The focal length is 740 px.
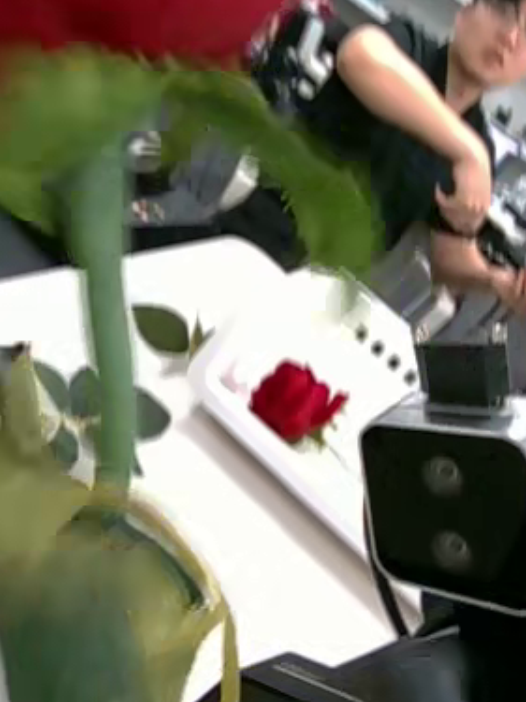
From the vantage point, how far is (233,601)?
0.542m

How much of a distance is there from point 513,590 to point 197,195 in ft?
8.750

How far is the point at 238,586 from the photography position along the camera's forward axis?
0.557 m

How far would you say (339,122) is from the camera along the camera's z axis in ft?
4.487

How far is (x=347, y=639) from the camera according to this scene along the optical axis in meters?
0.581

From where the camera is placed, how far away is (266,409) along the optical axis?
69.5 centimetres

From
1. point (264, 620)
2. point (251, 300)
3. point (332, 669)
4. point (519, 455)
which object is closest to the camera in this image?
point (519, 455)

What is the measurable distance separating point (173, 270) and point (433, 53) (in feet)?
2.375

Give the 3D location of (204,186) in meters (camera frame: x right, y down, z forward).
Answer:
(-0.228, -0.650, 2.856)

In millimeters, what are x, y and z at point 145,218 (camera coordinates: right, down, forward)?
(-372, -421, 2293)

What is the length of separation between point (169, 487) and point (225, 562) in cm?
7.4

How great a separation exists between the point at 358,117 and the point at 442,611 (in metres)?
1.242

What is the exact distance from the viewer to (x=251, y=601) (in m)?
0.553

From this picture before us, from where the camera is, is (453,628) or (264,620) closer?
(453,628)

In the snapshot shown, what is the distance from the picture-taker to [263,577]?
1.897 feet

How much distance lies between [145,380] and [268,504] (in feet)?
0.519

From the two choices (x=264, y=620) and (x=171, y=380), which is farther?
(x=171, y=380)

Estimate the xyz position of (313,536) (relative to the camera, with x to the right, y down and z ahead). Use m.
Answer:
(0.044, 0.161, 0.652)

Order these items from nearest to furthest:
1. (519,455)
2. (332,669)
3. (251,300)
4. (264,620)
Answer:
(519,455) < (332,669) < (264,620) < (251,300)

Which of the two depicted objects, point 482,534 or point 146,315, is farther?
point 146,315

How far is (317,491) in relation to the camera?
0.640 m

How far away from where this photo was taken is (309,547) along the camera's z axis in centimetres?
64.0

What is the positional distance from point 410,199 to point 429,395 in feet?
4.347
